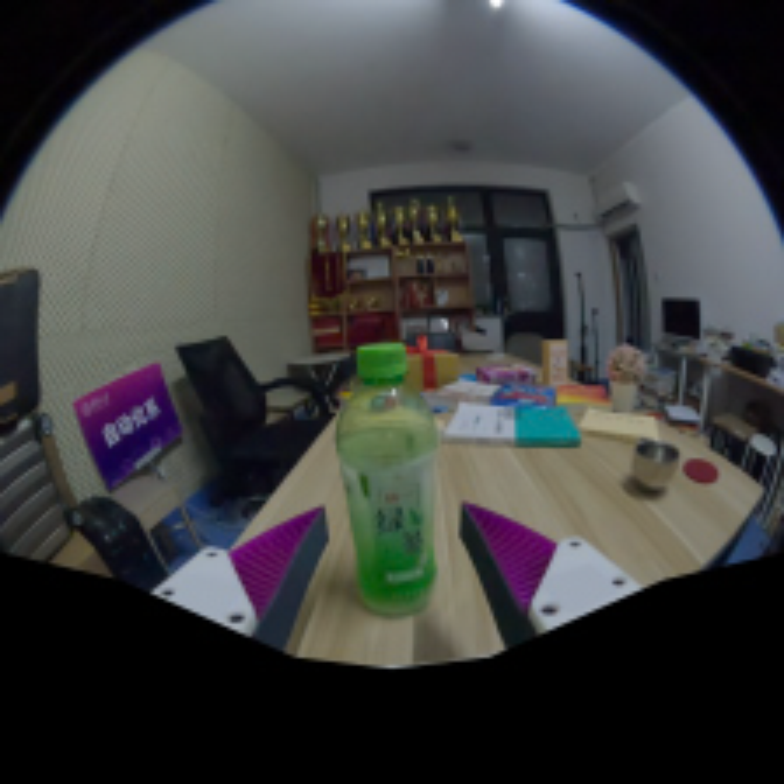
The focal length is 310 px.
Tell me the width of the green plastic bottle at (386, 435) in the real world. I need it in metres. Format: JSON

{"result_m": 0.052}

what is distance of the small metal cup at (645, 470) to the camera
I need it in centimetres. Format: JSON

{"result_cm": 28.1}

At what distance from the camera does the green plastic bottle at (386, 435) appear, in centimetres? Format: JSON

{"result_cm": 16.3}

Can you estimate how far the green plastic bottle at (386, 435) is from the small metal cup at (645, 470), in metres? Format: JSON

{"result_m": 0.361}

